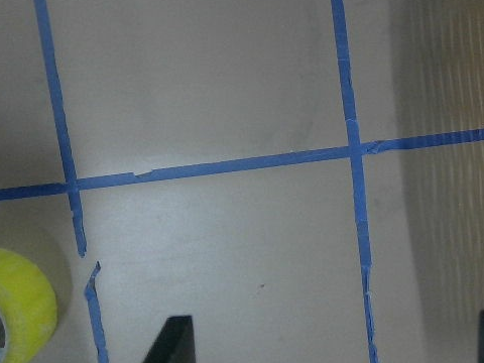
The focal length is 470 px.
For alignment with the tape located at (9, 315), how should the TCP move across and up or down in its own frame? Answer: To center the tape located at (9, 315) on the tool axis, the gripper moves 238 millimeters to the left and 86 millimeters down.
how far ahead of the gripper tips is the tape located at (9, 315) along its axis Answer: Roughly 190 millimeters ahead of the tips.
